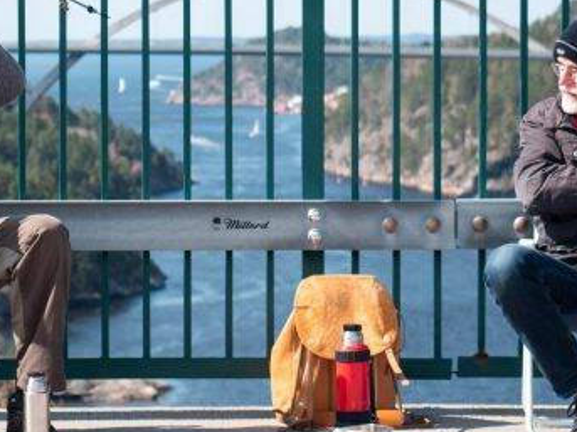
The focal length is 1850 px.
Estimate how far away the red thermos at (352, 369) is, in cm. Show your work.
Opposite edges: (349, 323), (355, 426)
Actual span across the line of sight ≈ 30.4 cm
Span in pixels = √((355 - 349)² + (426 - 323)²) = 103 px
Depth = focal length · actual span / span in pixels = 1850 · 30.4 / 103 = 546.0 cm
